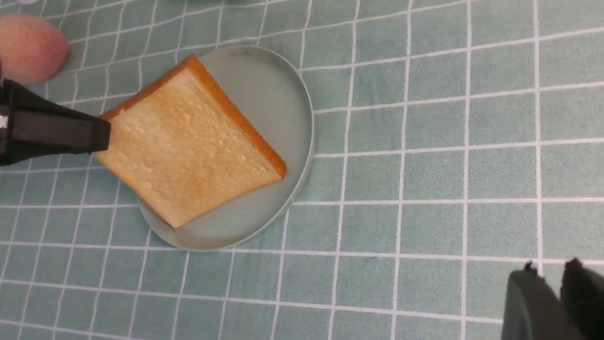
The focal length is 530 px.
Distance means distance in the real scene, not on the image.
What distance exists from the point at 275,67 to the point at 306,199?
0.413 ft

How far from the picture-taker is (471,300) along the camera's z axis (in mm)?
349

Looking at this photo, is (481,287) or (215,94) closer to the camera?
(481,287)

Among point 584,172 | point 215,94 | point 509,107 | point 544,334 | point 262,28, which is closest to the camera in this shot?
point 544,334

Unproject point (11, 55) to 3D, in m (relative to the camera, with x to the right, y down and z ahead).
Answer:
(-0.306, -0.121, 0.592)

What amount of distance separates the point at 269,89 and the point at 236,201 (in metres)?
0.10

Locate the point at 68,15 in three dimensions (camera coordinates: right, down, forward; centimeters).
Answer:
(-28.1, -18.6, 67.4)

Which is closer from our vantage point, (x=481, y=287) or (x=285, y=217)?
(x=481, y=287)

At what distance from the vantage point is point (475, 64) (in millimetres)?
396

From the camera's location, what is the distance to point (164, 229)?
485 millimetres

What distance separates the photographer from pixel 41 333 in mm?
540

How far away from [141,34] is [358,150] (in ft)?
1.01

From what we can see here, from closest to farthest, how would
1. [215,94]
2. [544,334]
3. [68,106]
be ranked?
[544,334] → [215,94] → [68,106]

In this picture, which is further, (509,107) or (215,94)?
(215,94)

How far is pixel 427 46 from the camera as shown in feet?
1.38

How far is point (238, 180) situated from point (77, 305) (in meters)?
0.22

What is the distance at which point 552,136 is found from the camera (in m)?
0.35

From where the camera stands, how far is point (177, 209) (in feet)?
1.50

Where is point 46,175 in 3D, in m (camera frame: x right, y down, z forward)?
(-0.279, 0.006, 0.609)

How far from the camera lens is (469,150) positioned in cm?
37.9

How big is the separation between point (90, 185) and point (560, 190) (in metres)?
0.45

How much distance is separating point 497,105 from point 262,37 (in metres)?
0.23

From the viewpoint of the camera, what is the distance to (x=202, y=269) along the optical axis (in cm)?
46.6
